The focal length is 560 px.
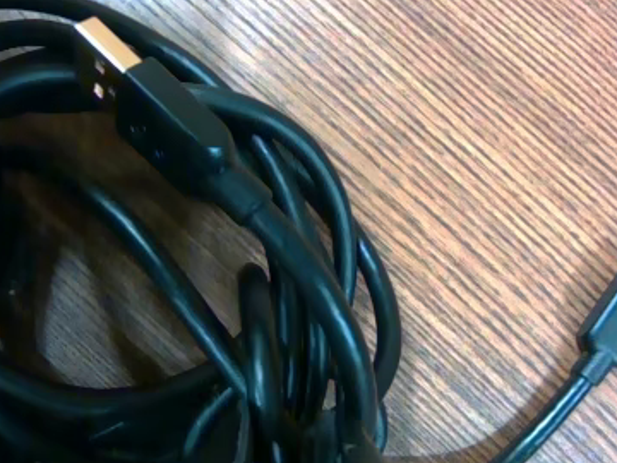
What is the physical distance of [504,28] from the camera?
0.153 meters

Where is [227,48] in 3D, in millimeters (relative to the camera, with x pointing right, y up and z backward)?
(-22, 48, -147)

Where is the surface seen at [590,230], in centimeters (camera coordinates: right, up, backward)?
(7.6, 0.0, -15.1)

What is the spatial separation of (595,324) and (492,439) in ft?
0.129

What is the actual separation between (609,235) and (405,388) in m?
0.069

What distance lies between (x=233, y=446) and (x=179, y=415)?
0.054 meters

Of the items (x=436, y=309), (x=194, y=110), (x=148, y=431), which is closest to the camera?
(x=194, y=110)

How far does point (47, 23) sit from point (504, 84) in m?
0.115

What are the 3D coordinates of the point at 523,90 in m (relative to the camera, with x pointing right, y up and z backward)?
(0.058, 0.038, -0.153)

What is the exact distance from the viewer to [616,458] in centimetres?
14.7

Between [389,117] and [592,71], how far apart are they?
58 mm

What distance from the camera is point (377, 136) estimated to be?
0.148 metres

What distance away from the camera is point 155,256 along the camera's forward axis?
0.120 m

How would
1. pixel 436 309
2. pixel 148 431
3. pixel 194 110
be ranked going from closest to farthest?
pixel 194 110
pixel 148 431
pixel 436 309

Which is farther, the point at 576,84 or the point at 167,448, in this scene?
the point at 576,84

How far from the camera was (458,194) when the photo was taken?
0.488ft

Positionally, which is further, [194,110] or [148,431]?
[148,431]

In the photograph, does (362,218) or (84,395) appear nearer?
(84,395)

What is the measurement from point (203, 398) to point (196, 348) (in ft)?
0.059

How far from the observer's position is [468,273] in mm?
148

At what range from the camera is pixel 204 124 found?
10.2cm

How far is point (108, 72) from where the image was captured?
10.8 centimetres

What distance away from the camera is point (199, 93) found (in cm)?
12.2
